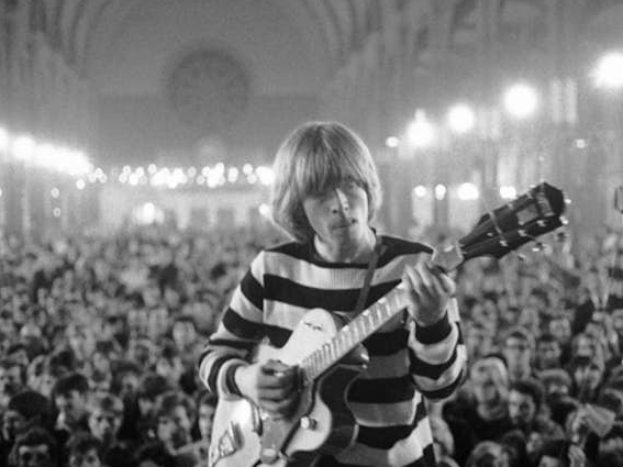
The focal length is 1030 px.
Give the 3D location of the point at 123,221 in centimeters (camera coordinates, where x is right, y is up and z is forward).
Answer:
(-1188, 76, 6508)

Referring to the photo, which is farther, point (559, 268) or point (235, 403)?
point (559, 268)

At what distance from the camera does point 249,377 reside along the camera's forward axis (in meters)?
3.44

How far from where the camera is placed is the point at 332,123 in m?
3.57

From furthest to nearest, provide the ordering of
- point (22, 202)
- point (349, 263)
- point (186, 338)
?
point (22, 202) > point (186, 338) > point (349, 263)

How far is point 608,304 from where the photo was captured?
30.7 ft

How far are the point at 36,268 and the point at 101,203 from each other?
5106 centimetres

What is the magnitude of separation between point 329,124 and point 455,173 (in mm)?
29445

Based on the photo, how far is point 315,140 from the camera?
343 cm

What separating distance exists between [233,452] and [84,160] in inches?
2463

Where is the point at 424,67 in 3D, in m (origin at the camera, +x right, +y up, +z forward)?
(4.51, 6.62, 40.85)

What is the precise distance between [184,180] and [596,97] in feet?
163

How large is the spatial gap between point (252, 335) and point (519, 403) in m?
5.17

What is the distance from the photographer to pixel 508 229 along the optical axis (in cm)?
292

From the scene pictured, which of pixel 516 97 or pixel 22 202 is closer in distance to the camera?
pixel 516 97

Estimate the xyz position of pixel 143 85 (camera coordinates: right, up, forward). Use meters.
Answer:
(-11.35, 10.01, 69.46)

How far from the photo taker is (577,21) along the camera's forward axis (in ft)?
76.5

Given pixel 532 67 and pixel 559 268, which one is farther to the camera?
pixel 532 67

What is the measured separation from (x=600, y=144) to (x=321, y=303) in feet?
67.1

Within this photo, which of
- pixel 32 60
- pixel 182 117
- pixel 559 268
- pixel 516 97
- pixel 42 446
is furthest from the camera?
pixel 182 117

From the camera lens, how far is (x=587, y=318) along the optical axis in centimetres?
1142

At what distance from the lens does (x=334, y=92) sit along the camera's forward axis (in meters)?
65.4

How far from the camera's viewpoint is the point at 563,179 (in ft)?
72.8
